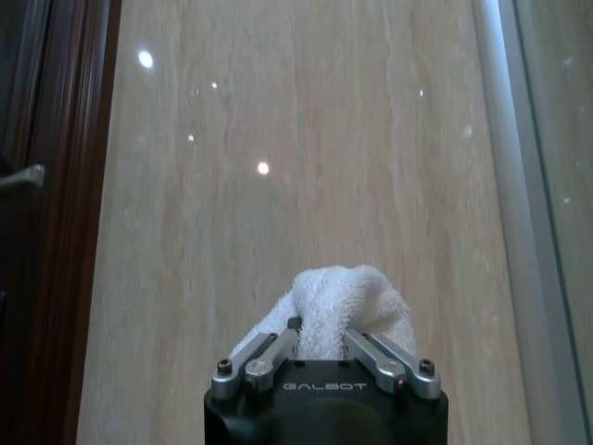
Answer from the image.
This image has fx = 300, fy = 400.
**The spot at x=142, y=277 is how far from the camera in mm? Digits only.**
344

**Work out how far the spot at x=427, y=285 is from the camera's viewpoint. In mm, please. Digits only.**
344

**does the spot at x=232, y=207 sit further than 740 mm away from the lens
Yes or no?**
No.

